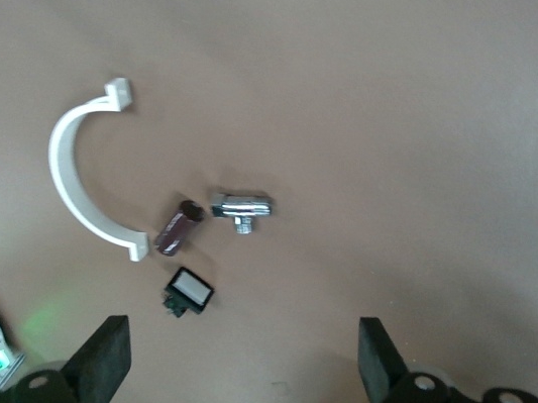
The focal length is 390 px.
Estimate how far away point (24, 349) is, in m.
0.60
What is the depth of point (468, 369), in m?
0.43
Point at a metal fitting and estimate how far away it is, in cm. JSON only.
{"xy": [241, 207], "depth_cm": 38.2}
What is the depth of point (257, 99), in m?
0.35
